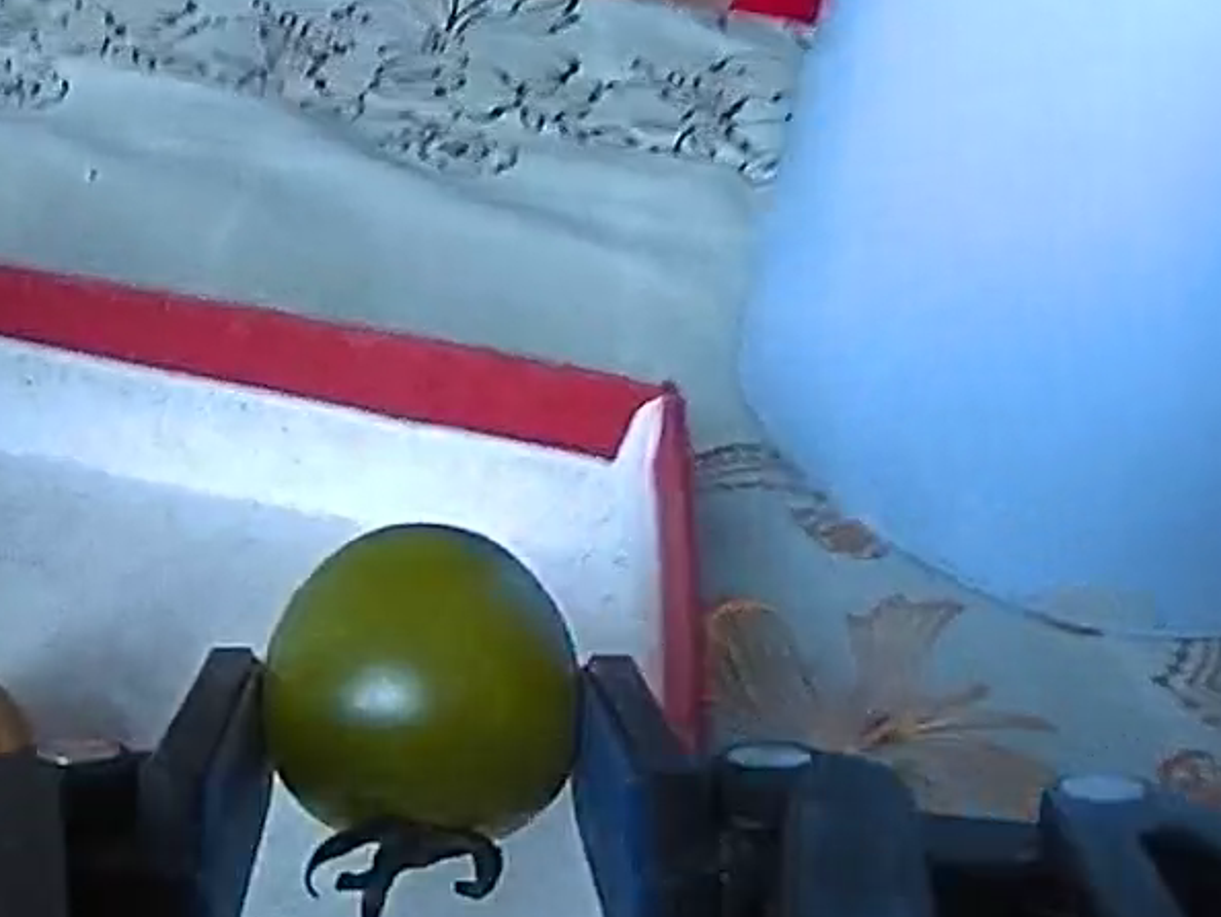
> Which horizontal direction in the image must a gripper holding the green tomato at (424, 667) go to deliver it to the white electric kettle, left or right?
Right
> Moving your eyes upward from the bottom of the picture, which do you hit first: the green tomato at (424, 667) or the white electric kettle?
The green tomato
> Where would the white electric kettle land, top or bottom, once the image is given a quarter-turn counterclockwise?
Top
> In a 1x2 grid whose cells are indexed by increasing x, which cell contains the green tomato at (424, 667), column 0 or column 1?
Column 0
